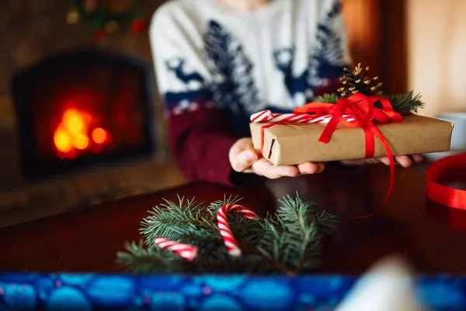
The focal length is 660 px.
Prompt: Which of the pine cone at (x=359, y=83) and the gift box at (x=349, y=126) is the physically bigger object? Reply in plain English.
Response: The gift box is larger.

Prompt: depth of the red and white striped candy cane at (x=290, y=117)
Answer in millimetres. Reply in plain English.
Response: 875 mm.

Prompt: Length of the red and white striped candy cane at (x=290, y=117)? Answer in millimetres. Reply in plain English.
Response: 137 mm end to end.

